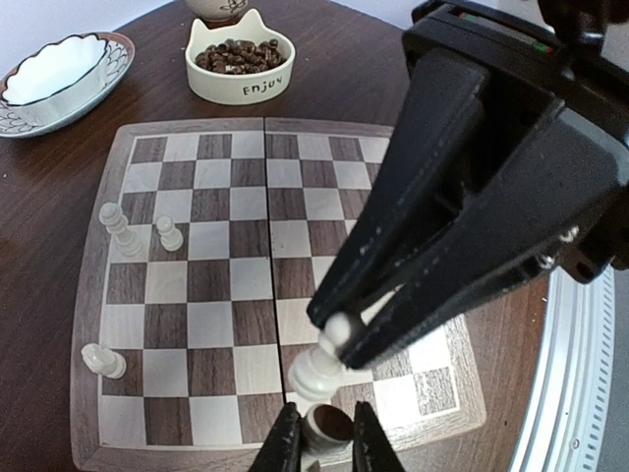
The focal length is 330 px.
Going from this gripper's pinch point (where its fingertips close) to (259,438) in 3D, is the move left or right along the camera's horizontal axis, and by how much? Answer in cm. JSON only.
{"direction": "left", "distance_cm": 3.9}

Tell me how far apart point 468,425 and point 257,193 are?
23.5 cm

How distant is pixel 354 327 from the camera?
0.079 m

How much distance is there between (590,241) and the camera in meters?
0.080

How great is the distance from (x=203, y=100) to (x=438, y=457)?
0.408m

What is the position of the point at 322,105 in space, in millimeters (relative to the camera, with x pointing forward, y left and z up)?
(356, 1, 160)

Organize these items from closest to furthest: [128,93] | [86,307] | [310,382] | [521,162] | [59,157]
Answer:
[521,162], [310,382], [86,307], [59,157], [128,93]

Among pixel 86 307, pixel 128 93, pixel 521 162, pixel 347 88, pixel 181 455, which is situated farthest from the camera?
pixel 347 88

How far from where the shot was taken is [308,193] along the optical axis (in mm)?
261

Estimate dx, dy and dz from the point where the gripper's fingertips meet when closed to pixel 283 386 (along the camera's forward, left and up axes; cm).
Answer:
(9.7, 2.6, -3.4)

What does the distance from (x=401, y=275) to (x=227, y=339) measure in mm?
142

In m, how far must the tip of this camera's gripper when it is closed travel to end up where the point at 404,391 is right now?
0.130

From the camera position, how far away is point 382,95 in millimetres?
389

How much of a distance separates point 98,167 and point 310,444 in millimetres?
309

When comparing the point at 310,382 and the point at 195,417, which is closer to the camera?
the point at 310,382

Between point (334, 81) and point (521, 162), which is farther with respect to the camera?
point (334, 81)

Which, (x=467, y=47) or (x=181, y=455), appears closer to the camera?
(x=467, y=47)

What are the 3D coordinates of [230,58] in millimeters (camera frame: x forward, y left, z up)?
(339, 110, 221)

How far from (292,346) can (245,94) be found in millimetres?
262

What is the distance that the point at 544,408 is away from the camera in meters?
0.234

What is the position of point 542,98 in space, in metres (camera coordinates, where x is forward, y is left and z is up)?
(0.057, -0.048, 0.032)

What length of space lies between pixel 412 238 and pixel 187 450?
0.585 ft

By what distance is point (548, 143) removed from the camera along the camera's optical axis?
55mm

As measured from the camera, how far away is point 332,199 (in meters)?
0.264

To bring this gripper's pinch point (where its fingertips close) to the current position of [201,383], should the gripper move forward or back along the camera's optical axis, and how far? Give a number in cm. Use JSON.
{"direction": "forward", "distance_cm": 8.8}

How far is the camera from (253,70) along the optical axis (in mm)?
331

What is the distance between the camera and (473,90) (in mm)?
64
